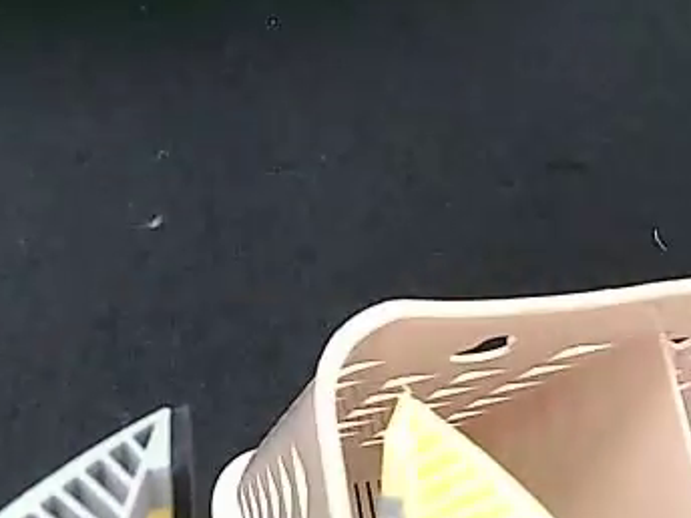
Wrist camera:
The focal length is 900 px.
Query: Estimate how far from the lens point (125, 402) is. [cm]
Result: 31.5 centimetres
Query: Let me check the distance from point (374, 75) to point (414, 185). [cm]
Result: 5.7 centimetres
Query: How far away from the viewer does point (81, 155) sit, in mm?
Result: 359 millimetres
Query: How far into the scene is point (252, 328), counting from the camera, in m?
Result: 0.335 metres
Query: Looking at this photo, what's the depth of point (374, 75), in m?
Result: 0.397 metres
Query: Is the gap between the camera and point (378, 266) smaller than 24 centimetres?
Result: no
